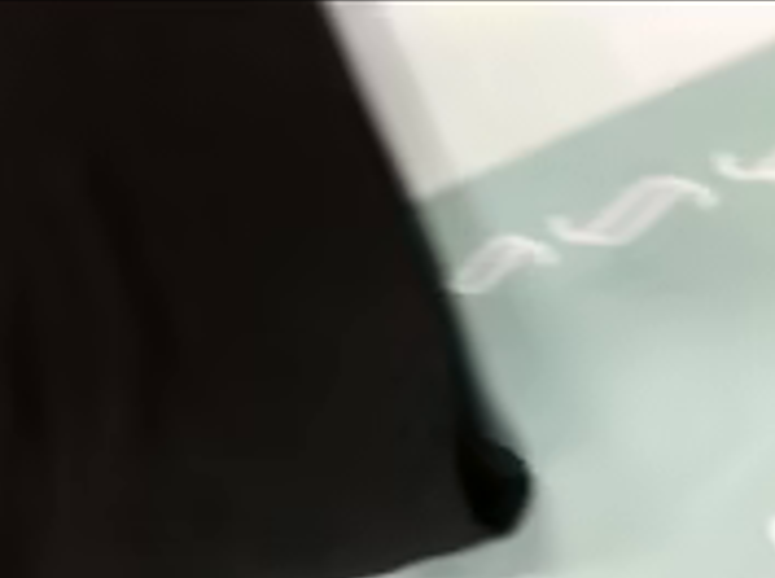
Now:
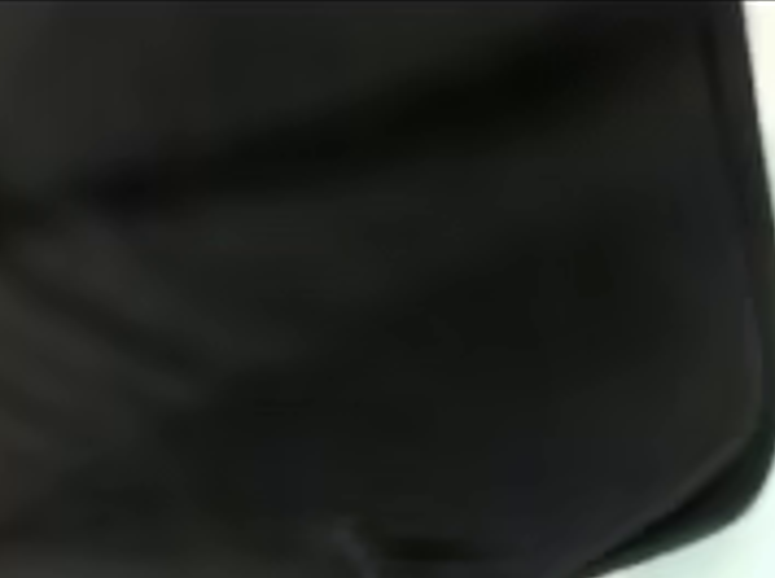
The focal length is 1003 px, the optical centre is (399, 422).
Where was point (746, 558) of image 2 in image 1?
[553, 506]
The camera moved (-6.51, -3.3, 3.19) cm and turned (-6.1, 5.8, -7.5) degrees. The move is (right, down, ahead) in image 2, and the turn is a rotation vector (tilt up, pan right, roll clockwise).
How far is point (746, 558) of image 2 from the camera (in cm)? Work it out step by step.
In image 1: (553, 506)
Lens distortion: small
Corrected for the turn = (553, 506) rotated by (6.1, -5.8, 7.5) degrees = (445, 411)
Shift in x = 445 − 746 = -301 px
Pixels from centre = 445 − 399 = 46 px
Depth = (focal length × move right − pixels from centre × move ahead) ÷ shift = (1003 × (-6.51) − 46 × 3.19) ÷ (-301) = (-6529.53 − 146.74) ÷ (-301) = -6676.27 ÷ (-301) = 22.2 cm
